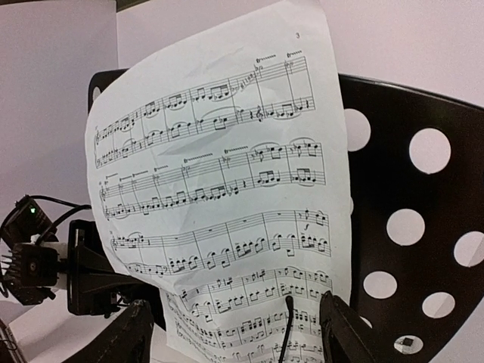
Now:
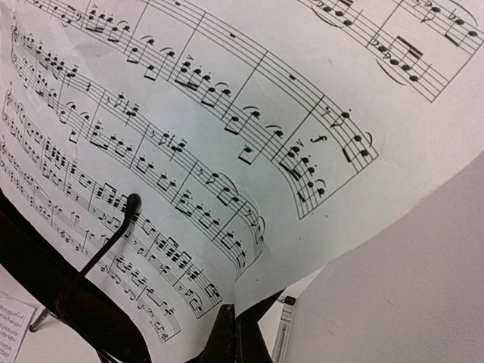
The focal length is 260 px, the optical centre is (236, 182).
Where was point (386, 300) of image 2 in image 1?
out of view
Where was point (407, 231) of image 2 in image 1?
out of view
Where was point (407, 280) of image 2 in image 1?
out of view
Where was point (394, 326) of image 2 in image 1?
out of view
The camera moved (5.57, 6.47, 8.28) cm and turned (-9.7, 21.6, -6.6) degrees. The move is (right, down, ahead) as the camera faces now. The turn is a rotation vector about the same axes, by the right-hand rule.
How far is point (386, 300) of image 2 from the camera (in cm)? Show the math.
In image 1: out of view, so can't triangulate
Estimated depth ≈ 32.6 cm
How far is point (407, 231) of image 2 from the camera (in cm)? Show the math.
In image 1: out of view, so can't triangulate
Estimated depth ≈ 34.7 cm
